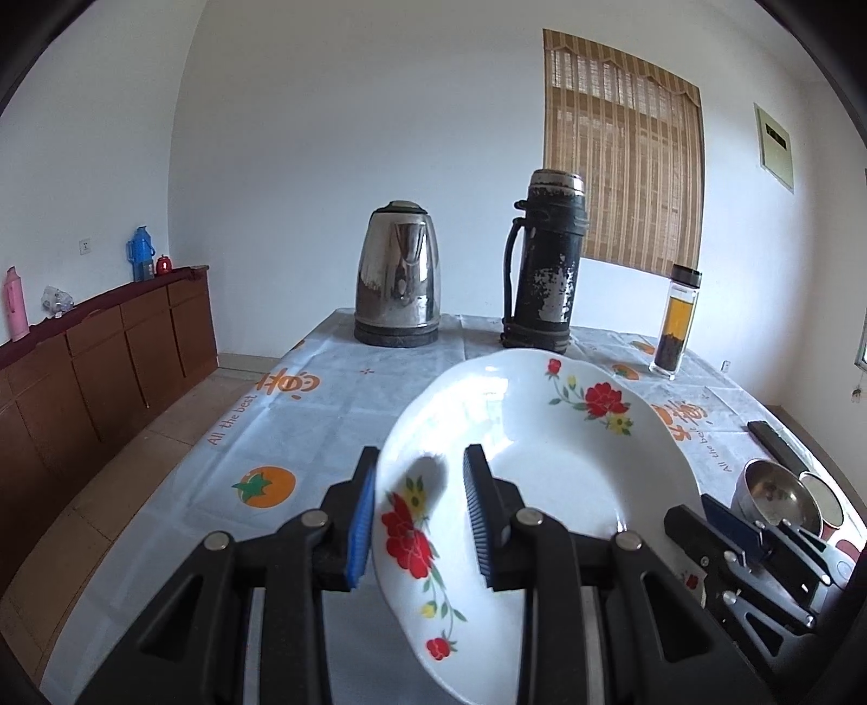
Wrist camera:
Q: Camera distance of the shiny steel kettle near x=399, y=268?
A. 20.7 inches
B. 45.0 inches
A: A
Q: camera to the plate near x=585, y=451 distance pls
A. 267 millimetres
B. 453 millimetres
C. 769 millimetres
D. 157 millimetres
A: D
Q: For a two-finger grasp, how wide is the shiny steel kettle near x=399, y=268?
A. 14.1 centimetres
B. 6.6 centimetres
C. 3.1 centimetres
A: A
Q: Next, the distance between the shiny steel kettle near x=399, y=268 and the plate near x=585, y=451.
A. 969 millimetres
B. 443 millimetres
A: B
